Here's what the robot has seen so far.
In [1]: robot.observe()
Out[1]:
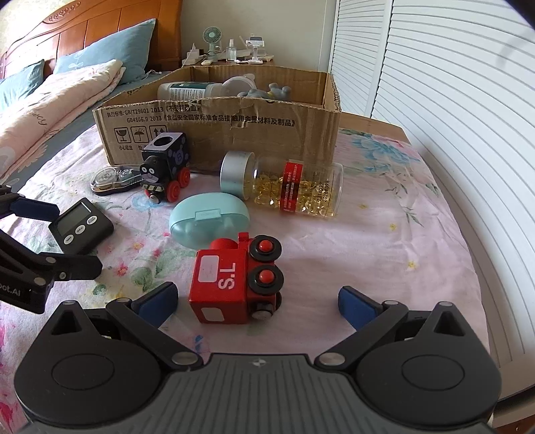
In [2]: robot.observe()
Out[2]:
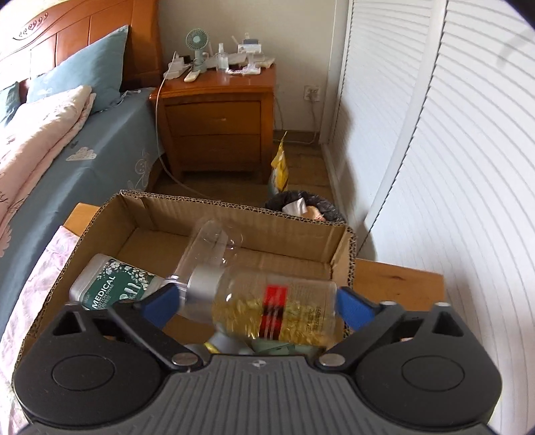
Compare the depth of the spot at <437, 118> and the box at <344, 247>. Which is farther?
The farther one is the spot at <437, 118>.
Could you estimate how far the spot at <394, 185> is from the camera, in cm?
Approximately 54.9 cm.
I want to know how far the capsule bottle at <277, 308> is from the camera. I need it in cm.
That's 11.5 cm.
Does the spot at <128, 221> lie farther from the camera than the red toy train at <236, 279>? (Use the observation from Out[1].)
yes
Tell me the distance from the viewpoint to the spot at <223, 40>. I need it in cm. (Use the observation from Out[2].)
Around 92.3 cm.
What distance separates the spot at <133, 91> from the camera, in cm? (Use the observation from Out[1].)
Its depth is about 25.8 cm.
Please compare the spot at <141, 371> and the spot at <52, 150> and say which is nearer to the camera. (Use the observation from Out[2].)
It looks like the spot at <141, 371> is nearer.
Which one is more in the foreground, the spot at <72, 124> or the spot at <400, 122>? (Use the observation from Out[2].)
The spot at <400, 122> is nearer the lens.
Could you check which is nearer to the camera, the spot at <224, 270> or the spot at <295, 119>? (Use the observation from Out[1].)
The spot at <224, 270>, I think.
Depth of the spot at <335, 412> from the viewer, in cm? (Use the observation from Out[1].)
About 3.8 cm from the camera.
